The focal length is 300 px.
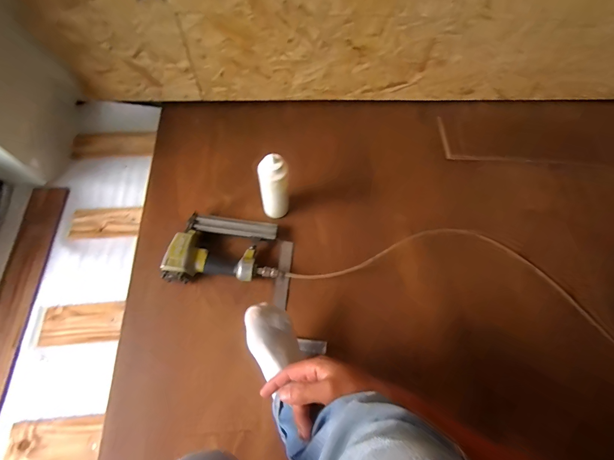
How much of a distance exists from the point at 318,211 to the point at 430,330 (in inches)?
16.12

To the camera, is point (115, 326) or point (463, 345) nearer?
point (115, 326)

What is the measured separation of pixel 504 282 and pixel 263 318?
57.2 cm

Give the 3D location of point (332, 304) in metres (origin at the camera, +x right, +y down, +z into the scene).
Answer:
(0.063, 0.189, 0.761)

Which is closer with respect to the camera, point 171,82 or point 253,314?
point 253,314

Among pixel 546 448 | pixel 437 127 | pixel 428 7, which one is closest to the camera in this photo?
pixel 546 448

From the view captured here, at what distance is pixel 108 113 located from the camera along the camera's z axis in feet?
2.85

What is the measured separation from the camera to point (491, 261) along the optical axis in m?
0.73

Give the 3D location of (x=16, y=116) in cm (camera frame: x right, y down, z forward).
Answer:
(-63.8, -25.0, 66.4)

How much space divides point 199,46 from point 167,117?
0.790 feet

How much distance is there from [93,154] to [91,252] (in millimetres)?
296

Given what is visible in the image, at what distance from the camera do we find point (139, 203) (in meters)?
0.76

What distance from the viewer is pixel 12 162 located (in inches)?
31.07

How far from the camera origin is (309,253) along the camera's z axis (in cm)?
74.4

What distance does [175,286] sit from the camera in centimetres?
66.9

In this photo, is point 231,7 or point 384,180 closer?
point 231,7

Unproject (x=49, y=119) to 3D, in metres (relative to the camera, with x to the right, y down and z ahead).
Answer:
(-0.646, -0.277, 0.757)

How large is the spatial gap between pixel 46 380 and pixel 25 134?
0.57 meters

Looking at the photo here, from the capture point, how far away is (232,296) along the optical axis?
676 millimetres

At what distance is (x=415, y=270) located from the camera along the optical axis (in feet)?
2.57

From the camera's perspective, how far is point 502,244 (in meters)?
0.72

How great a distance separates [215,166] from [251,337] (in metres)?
0.49

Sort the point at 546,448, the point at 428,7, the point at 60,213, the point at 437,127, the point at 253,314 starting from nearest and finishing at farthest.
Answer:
the point at 253,314
the point at 546,448
the point at 428,7
the point at 60,213
the point at 437,127
